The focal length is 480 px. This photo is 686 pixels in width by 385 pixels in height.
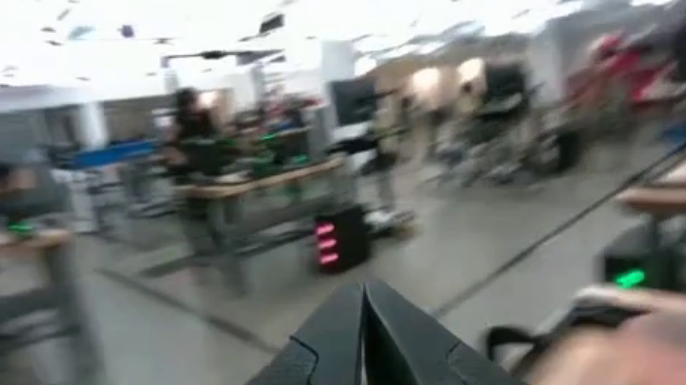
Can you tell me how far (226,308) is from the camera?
10.806 feet

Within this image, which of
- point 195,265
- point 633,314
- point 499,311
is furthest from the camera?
point 195,265

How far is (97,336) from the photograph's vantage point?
3.062 meters

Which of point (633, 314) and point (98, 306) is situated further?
point (98, 306)

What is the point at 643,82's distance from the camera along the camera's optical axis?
17.363ft

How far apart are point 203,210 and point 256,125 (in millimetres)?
859

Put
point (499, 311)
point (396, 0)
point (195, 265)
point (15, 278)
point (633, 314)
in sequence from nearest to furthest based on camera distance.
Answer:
1. point (633, 314)
2. point (499, 311)
3. point (15, 278)
4. point (195, 265)
5. point (396, 0)

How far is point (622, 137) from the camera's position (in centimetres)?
538.5

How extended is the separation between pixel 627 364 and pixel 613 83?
5417 millimetres

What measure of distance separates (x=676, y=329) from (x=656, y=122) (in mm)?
5521

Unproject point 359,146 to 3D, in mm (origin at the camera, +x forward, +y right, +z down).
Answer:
(4494, 144, -421)

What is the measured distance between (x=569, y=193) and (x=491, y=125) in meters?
1.080

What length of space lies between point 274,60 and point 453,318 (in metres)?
3.382

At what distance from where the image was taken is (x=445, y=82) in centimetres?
537.6

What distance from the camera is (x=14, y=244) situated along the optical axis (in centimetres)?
243.9

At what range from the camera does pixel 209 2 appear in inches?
191.05

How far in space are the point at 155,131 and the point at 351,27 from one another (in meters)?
2.304

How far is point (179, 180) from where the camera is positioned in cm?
362.4

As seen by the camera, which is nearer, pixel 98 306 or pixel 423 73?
pixel 98 306

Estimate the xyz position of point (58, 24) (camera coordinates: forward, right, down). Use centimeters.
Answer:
(441.5, -263.9, -156.0)

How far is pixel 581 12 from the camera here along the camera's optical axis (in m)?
5.231

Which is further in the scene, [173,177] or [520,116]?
[520,116]

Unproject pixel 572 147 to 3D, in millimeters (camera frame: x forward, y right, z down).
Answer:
(5464, 2528, -489)
